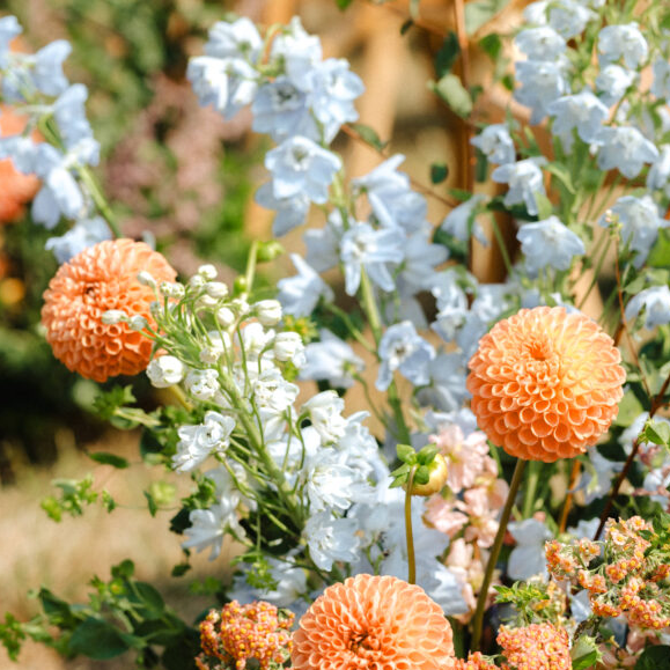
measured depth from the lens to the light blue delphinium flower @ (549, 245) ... 0.744 m.
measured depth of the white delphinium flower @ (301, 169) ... 0.749 m.
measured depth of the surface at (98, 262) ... 0.689 m.
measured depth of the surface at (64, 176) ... 0.790 m.
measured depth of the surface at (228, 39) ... 0.770 m.
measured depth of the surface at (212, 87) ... 0.751 m.
